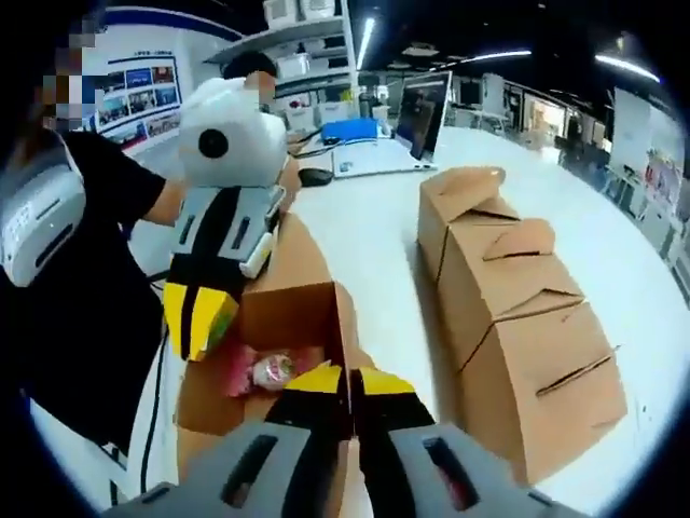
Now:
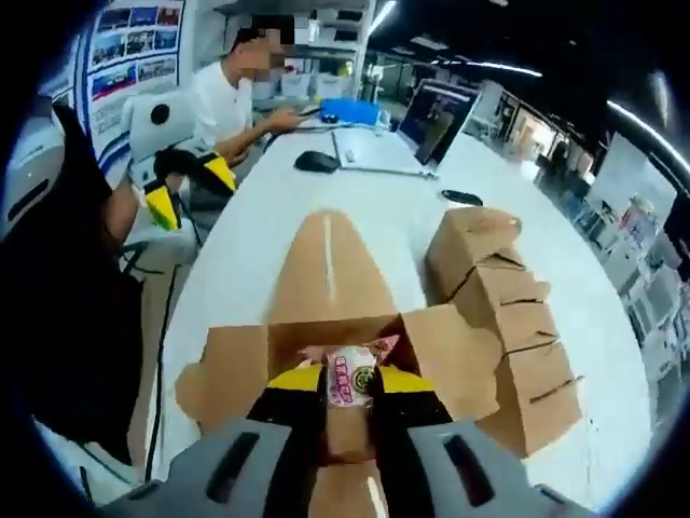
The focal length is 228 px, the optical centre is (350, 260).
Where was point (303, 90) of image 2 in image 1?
[309, 121]
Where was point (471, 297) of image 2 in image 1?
[454, 265]
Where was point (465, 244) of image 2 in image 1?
[437, 208]
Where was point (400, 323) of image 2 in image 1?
[332, 293]
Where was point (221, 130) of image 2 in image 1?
hidden
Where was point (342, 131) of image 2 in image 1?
[341, 148]
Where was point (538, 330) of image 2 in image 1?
[545, 288]
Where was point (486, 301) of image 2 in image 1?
[464, 261]
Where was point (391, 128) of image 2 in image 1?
[391, 136]
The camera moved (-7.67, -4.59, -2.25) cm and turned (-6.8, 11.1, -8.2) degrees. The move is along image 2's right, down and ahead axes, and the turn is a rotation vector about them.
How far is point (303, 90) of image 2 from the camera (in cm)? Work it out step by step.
Same point in image 1: (309, 121)
Lens distortion: too large to triangulate
Depth by eye ~ 160.8 cm
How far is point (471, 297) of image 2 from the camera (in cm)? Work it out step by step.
Same point in image 1: (454, 265)
Lens distortion: too large to triangulate
Depth by eye ~ 20.9 cm
